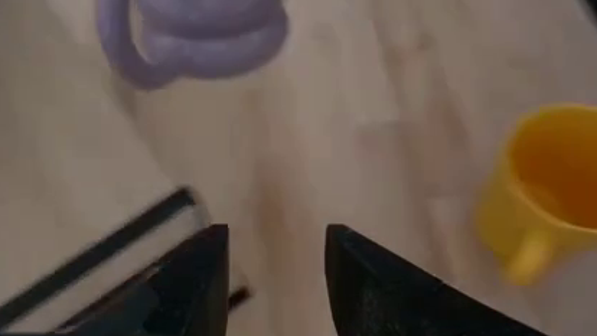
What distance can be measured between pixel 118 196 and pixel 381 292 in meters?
0.188

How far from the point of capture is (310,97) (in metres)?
0.443

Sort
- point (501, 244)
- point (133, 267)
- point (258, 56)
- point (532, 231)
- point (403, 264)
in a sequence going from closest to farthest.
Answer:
1. point (403, 264)
2. point (133, 267)
3. point (258, 56)
4. point (532, 231)
5. point (501, 244)

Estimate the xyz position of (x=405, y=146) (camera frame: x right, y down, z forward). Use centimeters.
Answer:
(9.1, -1.9, 41.6)

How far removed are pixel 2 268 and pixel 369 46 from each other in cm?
37.3

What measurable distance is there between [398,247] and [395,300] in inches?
12.19

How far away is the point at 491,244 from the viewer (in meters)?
0.359

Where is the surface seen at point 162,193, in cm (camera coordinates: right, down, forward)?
(-7.0, 1.3, 23.4)

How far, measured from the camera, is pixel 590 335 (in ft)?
1.125

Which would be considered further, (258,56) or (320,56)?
(320,56)

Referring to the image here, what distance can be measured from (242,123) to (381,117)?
125mm

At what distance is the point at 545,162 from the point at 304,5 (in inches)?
10.92

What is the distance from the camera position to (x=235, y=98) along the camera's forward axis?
1.458 ft

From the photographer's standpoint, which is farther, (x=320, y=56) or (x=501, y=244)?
(x=320, y=56)

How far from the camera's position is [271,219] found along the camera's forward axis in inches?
15.17

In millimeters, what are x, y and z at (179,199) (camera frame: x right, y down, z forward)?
(-53, 14, 201)

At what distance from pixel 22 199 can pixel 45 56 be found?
10.3 cm

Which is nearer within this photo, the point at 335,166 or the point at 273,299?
the point at 273,299

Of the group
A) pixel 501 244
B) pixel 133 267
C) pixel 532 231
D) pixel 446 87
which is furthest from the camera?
pixel 446 87

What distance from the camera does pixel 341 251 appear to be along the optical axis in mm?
96

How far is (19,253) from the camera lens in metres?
0.217

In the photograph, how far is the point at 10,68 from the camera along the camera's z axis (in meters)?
0.279

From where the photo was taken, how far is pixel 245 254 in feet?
1.218
